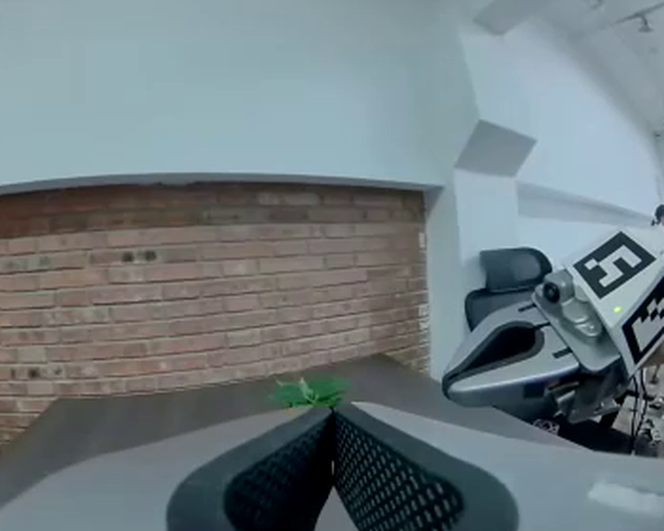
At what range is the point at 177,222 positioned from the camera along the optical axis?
850 mm

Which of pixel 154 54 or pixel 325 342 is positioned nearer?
pixel 154 54

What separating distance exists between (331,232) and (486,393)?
0.895m

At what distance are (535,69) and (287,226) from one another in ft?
6.601

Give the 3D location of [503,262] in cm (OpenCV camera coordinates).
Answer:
(64.9, -0.8, 98.6)

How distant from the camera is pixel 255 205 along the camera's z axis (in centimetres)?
94.5

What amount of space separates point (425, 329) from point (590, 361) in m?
1.117

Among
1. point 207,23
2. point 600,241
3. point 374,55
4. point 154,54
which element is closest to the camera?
point 600,241

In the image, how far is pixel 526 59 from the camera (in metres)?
1.424

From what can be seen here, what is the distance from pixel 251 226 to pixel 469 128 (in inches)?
33.93

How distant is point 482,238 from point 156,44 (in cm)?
136.2

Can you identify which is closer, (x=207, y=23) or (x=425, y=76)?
(x=207, y=23)

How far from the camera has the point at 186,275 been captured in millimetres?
864

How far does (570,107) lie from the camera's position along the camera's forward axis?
1605 mm

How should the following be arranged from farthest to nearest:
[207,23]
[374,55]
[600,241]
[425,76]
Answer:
[425,76] > [374,55] > [207,23] > [600,241]

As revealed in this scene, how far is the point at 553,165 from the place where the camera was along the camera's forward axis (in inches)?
57.15

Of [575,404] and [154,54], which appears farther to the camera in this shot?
[154,54]

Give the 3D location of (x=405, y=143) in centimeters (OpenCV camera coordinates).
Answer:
(27.8, -46.6, 101.6)

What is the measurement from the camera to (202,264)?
88.2cm

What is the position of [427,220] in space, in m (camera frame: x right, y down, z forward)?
(0.417, -0.194, 1.199)

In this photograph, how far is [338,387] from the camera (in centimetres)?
58.3

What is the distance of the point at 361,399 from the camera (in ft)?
2.589

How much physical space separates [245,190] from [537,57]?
7.253 feet
